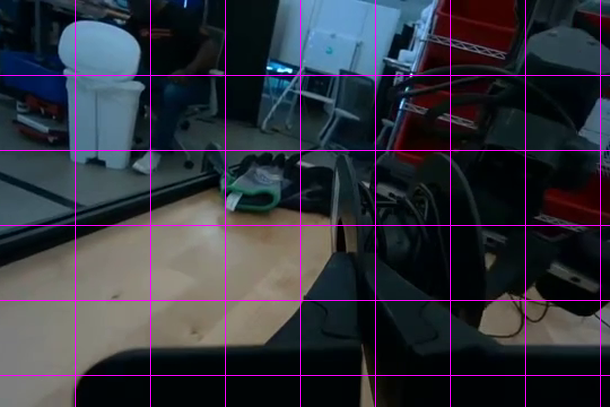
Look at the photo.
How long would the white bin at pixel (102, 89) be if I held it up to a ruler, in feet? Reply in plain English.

It's about 3.1ft long.

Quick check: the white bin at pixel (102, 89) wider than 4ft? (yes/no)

no

